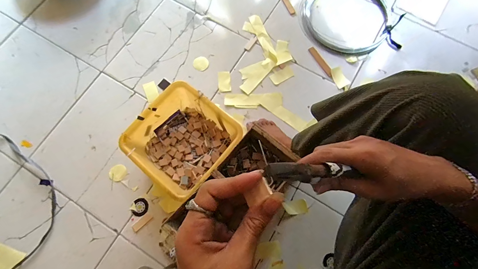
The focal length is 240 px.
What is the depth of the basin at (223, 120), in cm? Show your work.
Opposite edges: (213, 103), (147, 176)
Physical size ≈ 30.6 cm
Size in the image = √((213 − 147)² + (176 − 103)²) = 98 px
Distance from the camera = focal length × physical size ÷ size in the image = 240 × 30.6 ÷ 98 = 74.9 cm
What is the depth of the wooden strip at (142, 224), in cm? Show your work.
Opposite edges: (133, 230), (151, 214)
Physical size ≈ 7.5 cm
Size in the image = √((151 − 133)² + (230 − 214)²) = 24 px
Distance from the camera = focal length × physical size ÷ size in the image = 240 × 7.5 ÷ 24 = 75.0 cm
